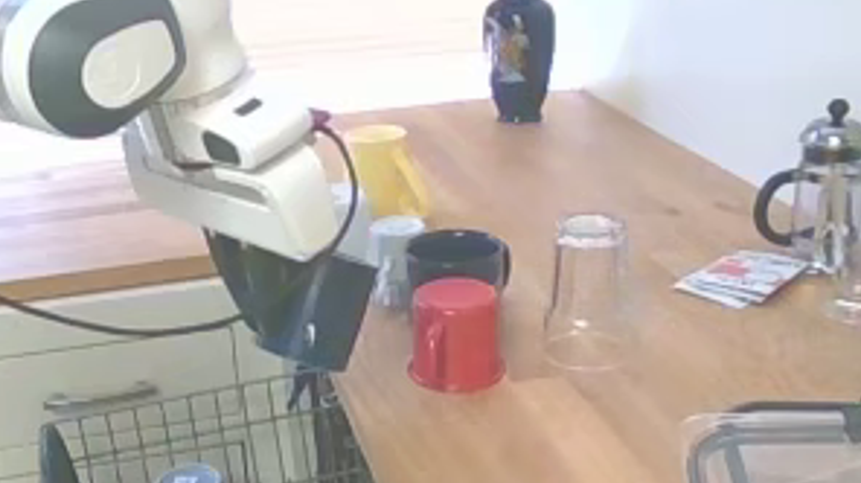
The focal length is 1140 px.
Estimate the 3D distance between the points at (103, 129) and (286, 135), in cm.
12.5
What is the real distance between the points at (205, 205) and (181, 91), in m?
0.110
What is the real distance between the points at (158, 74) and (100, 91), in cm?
4.3
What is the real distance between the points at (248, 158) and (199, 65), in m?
0.072
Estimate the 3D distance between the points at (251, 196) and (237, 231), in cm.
4.4
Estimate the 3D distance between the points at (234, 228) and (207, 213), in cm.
2.9
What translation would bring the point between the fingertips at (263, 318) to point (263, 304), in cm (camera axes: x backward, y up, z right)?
2.8, 1.2, 0.2
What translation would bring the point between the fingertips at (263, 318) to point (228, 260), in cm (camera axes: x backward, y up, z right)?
3.5, 4.6, -2.4
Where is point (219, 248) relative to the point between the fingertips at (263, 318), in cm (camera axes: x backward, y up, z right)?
3.5, 5.5, -3.1
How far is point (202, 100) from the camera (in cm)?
77.0
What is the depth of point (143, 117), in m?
0.788
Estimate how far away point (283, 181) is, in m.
0.769
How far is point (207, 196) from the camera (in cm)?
84.0
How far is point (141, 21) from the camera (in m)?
0.696
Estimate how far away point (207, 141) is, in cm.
76.7
